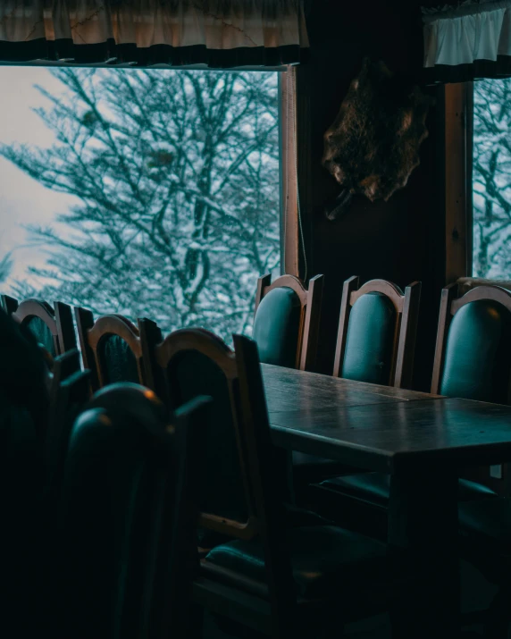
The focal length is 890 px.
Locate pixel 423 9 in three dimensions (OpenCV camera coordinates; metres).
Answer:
(0.87, -1.60, 4.57)

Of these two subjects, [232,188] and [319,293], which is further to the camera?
[232,188]

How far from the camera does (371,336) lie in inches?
127

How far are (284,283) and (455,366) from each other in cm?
104

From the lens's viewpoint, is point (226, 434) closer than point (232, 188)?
Yes

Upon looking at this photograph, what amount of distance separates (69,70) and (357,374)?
7.04 ft

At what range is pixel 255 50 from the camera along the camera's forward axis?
13.9 ft

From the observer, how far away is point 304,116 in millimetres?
4480

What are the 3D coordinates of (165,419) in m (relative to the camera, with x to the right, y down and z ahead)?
(-0.07, 0.08, 0.69)

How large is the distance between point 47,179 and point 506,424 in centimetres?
287

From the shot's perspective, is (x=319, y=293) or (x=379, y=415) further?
(x=319, y=293)

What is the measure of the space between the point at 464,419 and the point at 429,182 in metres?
2.80

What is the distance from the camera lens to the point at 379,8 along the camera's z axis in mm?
4617

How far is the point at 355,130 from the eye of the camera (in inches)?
178

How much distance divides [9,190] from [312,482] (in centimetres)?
214

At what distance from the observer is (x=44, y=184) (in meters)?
4.29

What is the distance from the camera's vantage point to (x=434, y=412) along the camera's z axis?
2281 mm

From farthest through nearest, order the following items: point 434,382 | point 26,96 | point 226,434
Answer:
point 26,96, point 434,382, point 226,434

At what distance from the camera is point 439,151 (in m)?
4.69

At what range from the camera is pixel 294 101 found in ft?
14.7

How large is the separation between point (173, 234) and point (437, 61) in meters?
1.59

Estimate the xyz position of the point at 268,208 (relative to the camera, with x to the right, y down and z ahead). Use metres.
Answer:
(0.07, -0.58, 4.65)

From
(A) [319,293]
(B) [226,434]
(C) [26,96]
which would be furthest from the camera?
(C) [26,96]
